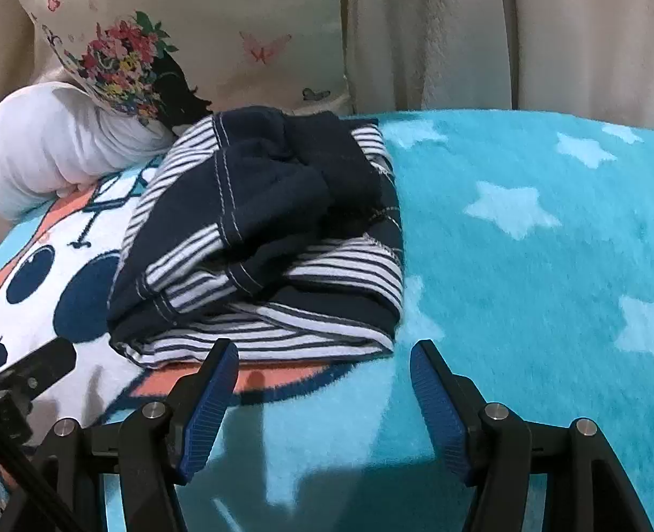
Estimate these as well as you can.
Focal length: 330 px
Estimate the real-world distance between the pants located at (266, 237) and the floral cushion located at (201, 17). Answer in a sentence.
That's roughly 8 inches.
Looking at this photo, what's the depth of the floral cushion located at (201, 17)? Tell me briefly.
Roughly 7 inches from the viewpoint.
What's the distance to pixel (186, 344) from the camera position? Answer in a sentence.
Pixel (186, 344) sits about 5 inches away.
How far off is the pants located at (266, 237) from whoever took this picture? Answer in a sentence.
The pants located at (266, 237) sit about 5 inches away.
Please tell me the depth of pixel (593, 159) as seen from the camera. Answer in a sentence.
I'd estimate 7 inches.
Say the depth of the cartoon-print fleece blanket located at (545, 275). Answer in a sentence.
That's 5 inches.
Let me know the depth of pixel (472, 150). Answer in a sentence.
It's 8 inches away.
